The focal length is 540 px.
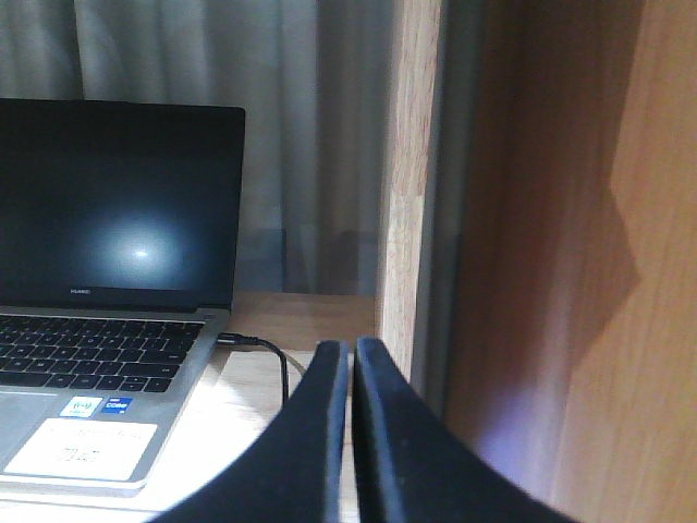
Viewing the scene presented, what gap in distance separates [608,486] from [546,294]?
0.150m

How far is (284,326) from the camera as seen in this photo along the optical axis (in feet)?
1.823

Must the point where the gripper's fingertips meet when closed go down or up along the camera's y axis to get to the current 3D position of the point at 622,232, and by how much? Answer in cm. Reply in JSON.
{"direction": "up", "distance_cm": 3.8}

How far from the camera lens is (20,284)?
1.797 feet

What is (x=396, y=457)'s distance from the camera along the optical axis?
0.073 m

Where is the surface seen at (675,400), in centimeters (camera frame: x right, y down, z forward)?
(19.4, 9.2, 32.1)

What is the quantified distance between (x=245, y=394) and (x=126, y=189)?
26.0 centimetres

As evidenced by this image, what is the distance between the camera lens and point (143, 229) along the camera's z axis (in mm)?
557

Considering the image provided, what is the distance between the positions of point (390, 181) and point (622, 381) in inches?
8.58

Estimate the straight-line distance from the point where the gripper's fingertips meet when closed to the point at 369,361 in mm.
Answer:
19

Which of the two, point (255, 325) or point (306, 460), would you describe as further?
point (255, 325)

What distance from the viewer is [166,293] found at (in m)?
0.546

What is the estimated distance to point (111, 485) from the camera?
0.334 metres

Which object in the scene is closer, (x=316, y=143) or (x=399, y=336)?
(x=399, y=336)

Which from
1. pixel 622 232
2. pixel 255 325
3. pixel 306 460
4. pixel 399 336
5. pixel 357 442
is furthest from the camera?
pixel 255 325

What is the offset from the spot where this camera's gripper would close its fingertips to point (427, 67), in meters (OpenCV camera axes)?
(0.038, -0.114, 0.136)

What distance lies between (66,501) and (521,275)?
407mm

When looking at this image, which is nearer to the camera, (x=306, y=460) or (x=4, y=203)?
(x=306, y=460)

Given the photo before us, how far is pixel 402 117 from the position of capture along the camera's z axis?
26.7 centimetres

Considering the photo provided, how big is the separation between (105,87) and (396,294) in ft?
1.781

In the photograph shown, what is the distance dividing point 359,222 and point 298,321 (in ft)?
0.698

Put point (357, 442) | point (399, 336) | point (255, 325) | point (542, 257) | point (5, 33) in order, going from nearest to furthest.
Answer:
point (357, 442) < point (399, 336) < point (542, 257) < point (255, 325) < point (5, 33)

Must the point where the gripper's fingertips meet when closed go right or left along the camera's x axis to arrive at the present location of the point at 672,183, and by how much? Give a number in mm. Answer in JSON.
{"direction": "right", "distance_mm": 191}

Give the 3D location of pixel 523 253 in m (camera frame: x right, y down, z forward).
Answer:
(0.165, 0.009, 0.511)

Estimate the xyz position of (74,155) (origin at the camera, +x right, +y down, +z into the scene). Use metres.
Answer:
(-0.282, -0.092, 0.560)

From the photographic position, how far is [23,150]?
56.0 centimetres

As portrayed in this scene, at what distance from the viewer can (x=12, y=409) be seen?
39.3cm
